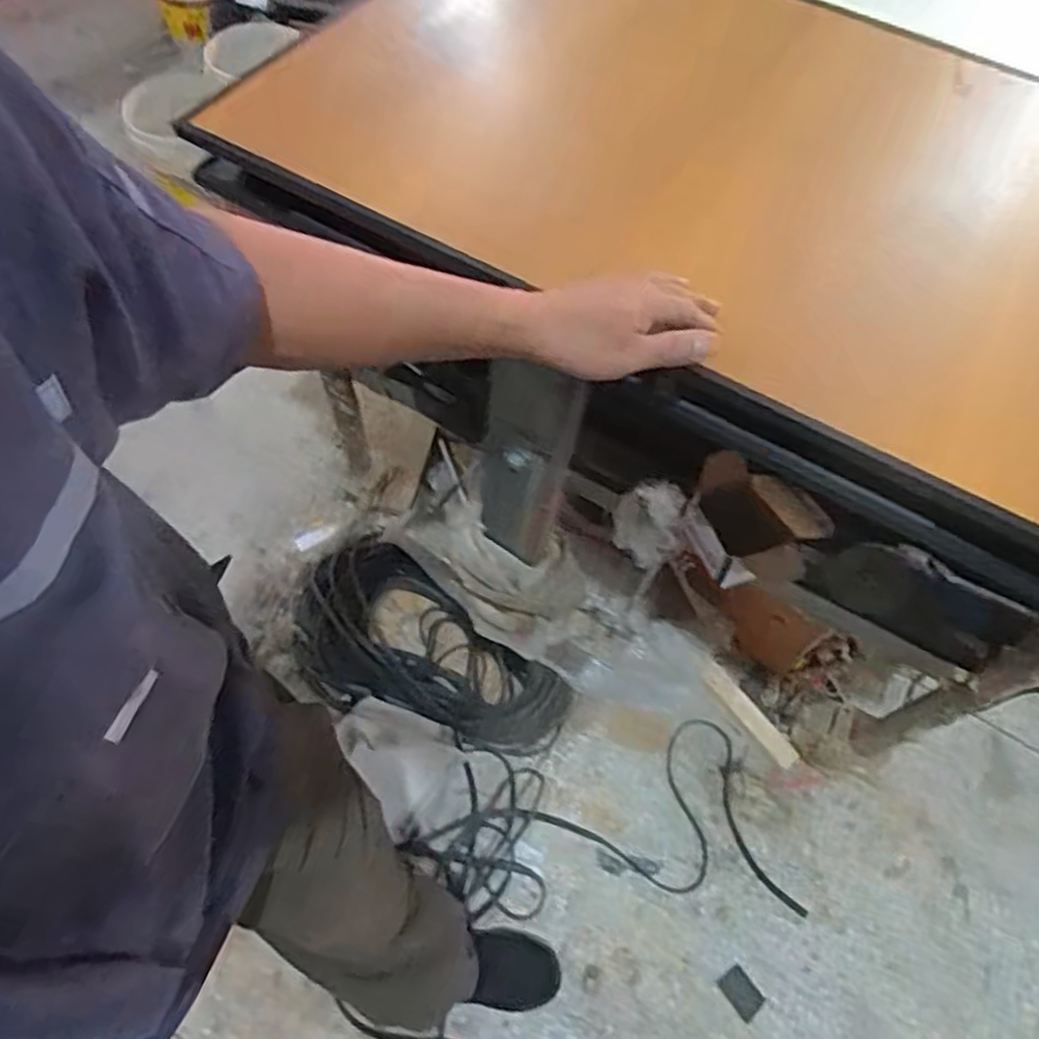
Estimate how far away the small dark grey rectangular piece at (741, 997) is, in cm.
121.8
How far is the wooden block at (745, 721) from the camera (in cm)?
141.6
